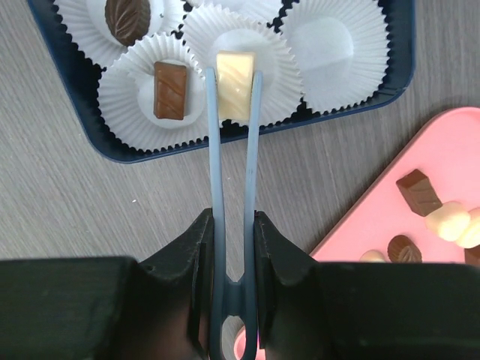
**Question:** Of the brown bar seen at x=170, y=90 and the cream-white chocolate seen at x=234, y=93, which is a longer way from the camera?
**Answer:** The farther one is the brown bar.

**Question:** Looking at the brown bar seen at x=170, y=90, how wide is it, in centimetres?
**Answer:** The brown bar seen at x=170, y=90: about 2.0 centimetres.

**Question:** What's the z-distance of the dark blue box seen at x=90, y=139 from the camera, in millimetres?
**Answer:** Roughly 156 millimetres from the viewpoint.

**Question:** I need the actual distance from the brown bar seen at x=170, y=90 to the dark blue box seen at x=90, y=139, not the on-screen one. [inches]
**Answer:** About 2.3 inches, straight-line.

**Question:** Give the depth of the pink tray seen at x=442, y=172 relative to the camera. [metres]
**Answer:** 0.238 metres.

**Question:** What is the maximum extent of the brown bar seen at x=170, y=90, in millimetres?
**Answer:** About 34 millimetres, I think.

